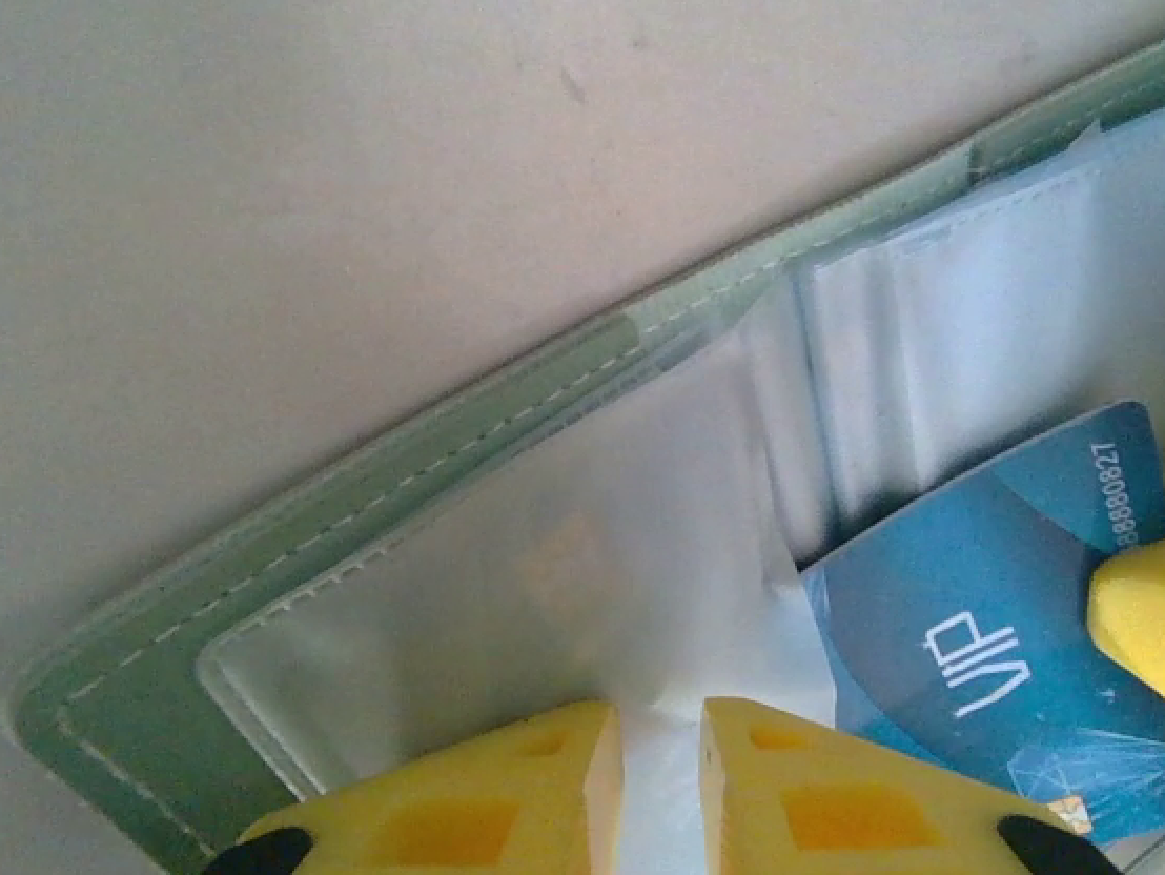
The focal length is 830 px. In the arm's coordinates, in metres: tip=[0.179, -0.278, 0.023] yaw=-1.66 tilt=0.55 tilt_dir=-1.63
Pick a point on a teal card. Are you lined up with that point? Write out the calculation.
Teal card: at (995, 665)
Going straight down, the gripper lands at: (633, 717)
Offset right in the picture ≈ 0.052 m
Offset up in the picture ≈ -0.007 m, ignoring height (the point only appears above the landing spot because of the viewpoint)
Picture right, in the arm's axes = (cos(yaw), sin(yaw)) = (cos(-1.66), sin(-1.66)) = (-0.089, -0.996)
Picture up, in the arm's axes = (-sin(yaw), cos(yaw)) = (0.996, -0.089)
Move = offset right * picture right + offset up * picture up = 0.052 * (-0.089, -0.996) + (-0.007) * (0.996, -0.089) = (-0.012, -0.051) m
New position = tip + move = (0.179, -0.278) + (-0.012, -0.051) = (0.167, -0.329) m
Distance to move = sqrt((-0.012)^2 + (-0.051)^2) = 0.052 m
Lined up (within 0.02 m)? 0.052 >= 0.02, so no
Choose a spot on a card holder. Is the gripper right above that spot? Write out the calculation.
Card holder: at (385, 539)
Going straight down, the gripper lands at: (633, 717)
Offset right in the picture ≈ -0.024 m
Offset up in the picture ≈ 0.032 m
Picture right, in the arm's axes = (cos(yaw), sin(yaw)) = (cos(-1.66), sin(-1.66)) = (-0.089, -0.996)
Picture up, in the arm's axes = (-sin(yaw), cos(yaw)) = (0.996, -0.089)
Move = offset right * picture right + offset up * picture up = -0.024 * (-0.089, -0.996) + 0.032 * (0.996, -0.089) = (0.034, 0.021) m
New position = tip + move = (0.179, -0.278) + (0.034, 0.021) = (0.213, -0.257) m
Distance to move = sqrt(0.034^2 + 0.021^2) = 0.040 m
Lined up (within 0.02 m)? 0.040 >= 0.02, so no
